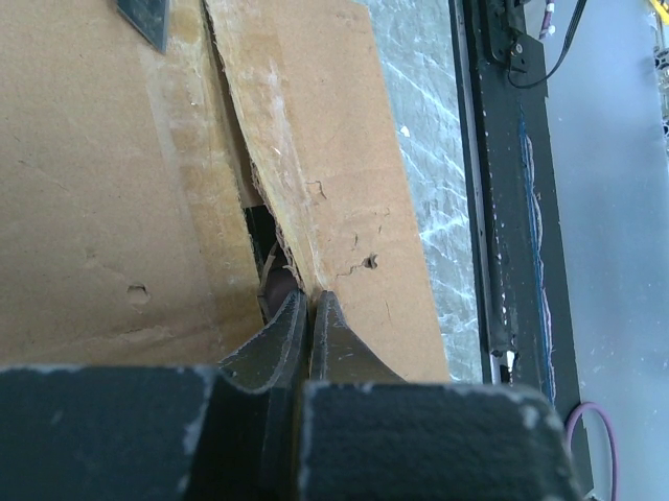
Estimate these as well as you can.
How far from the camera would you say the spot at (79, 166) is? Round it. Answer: 11 centimetres
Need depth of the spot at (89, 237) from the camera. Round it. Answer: 11 centimetres
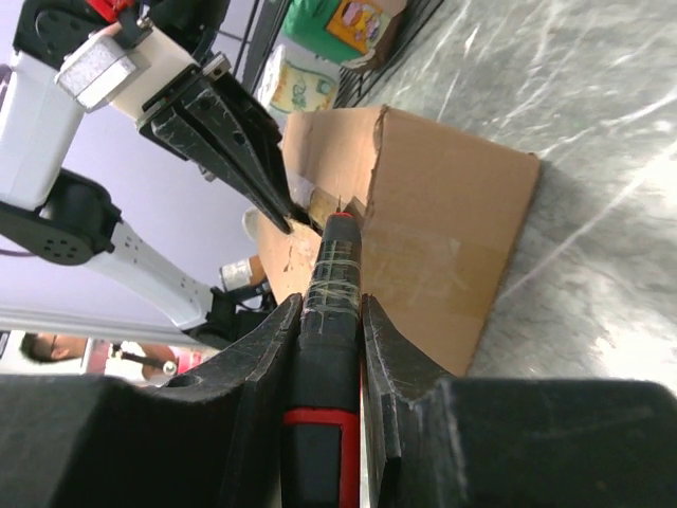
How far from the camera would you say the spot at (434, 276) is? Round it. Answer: 24 centimetres
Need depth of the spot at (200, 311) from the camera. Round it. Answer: 63 centimetres
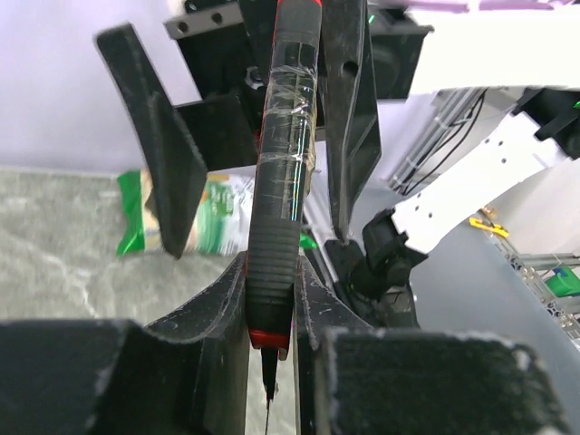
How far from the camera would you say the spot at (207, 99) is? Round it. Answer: 22 centimetres
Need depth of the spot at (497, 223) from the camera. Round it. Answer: 92 centimetres
